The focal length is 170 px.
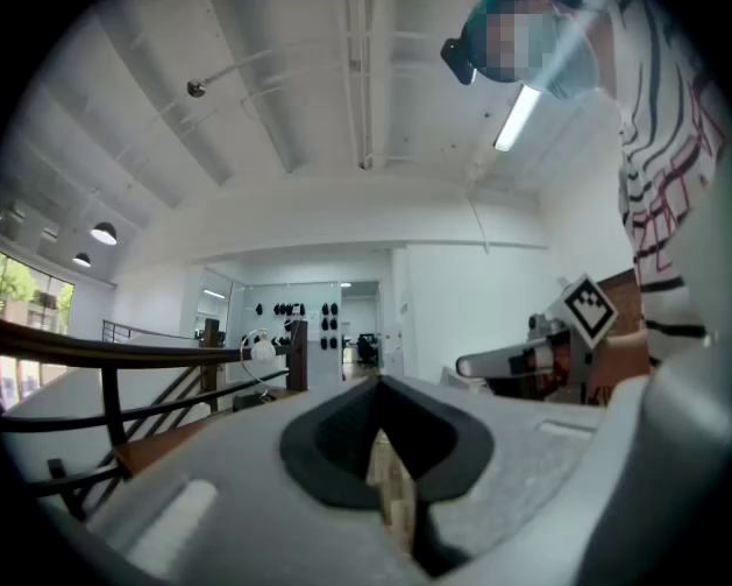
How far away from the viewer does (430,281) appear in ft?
6.42

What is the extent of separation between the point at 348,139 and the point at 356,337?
5.13 metres

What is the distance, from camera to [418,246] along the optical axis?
2080 millimetres

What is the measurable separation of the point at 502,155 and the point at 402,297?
9.197ft

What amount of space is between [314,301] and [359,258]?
1481 mm

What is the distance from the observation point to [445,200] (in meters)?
2.20

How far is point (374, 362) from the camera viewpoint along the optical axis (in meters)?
5.80

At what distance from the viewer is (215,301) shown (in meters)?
3.40

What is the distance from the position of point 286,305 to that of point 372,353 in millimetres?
3290

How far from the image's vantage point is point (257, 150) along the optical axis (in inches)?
83.05

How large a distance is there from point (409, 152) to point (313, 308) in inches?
141.24

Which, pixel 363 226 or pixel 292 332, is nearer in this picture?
pixel 292 332

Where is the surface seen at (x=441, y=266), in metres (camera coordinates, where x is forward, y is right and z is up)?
(1.994, 0.908, 0.322)

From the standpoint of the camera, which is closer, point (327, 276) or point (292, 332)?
point (292, 332)

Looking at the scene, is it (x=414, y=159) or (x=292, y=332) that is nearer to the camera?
(x=292, y=332)

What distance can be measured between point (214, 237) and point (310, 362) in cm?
304.9

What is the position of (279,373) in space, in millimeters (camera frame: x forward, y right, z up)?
(1392, -760, -708)

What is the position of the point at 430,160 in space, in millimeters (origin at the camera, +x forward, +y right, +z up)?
(2240, 981, 2066)

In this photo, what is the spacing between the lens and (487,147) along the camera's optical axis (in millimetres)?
1606

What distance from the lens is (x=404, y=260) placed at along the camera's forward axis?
238.3cm

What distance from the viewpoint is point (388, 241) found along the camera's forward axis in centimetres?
207.5
